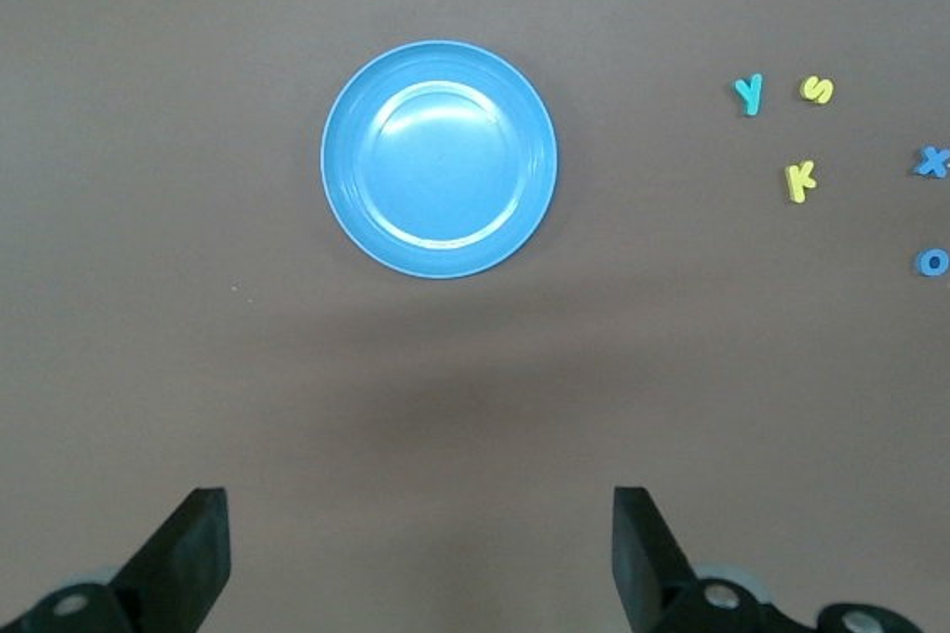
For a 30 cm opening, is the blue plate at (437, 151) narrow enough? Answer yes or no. yes
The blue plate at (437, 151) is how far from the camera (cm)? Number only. 56.0
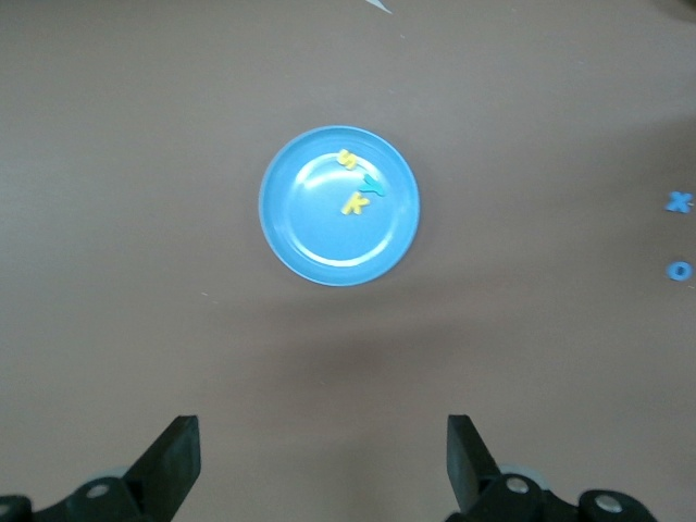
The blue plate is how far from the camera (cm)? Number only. 53.7
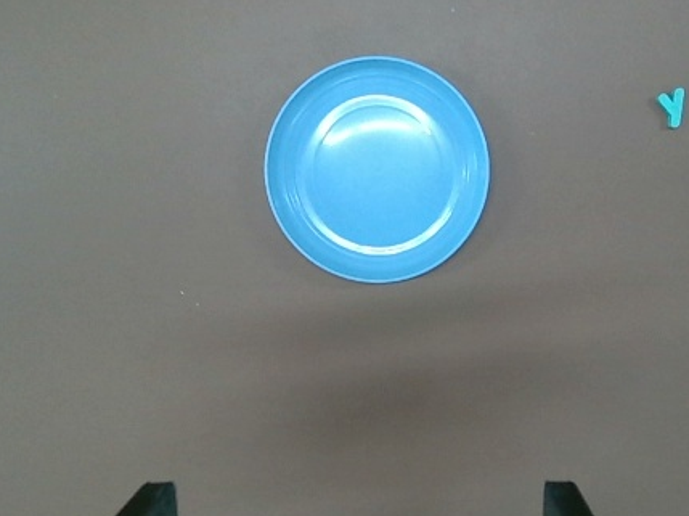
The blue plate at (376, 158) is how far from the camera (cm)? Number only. 56.0
